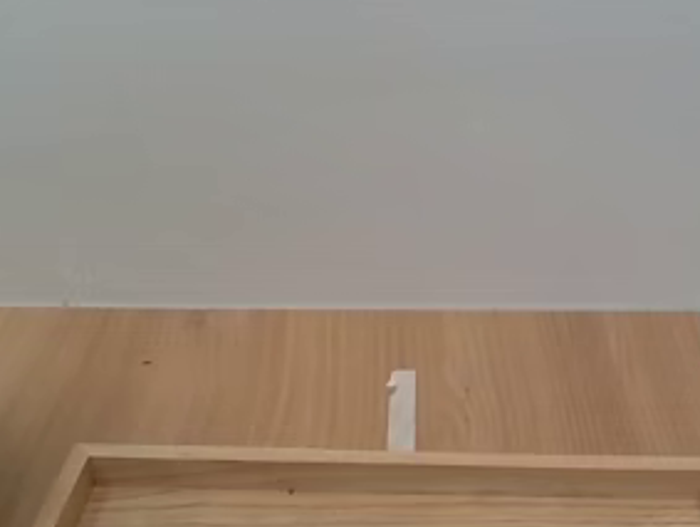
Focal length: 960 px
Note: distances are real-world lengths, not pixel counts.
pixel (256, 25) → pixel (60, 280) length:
18 cm
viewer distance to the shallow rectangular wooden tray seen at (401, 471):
37 cm
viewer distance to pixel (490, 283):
51 cm
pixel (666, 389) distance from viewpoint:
44 cm
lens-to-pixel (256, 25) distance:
45 cm
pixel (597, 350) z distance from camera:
47 cm
